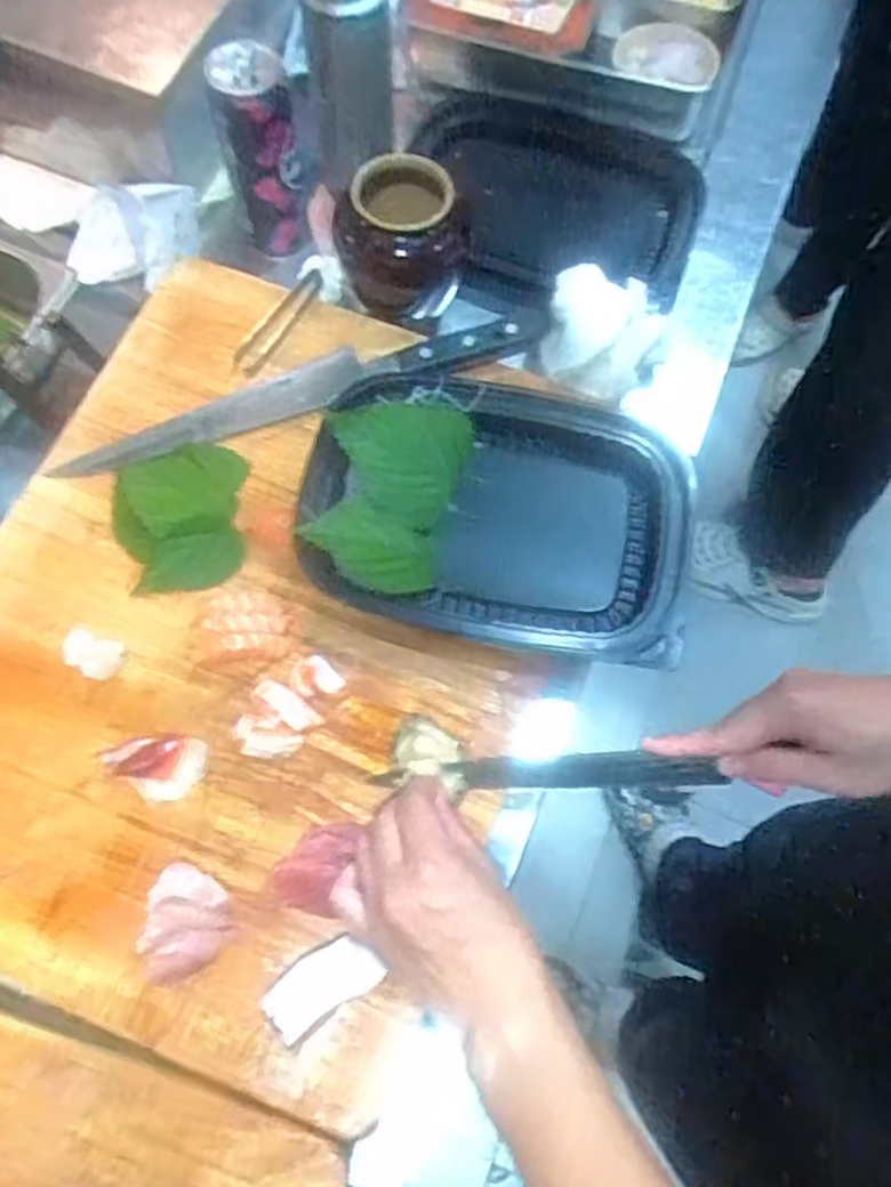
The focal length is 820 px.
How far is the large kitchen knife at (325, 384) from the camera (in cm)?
58.1
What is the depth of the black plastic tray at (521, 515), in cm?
54.8
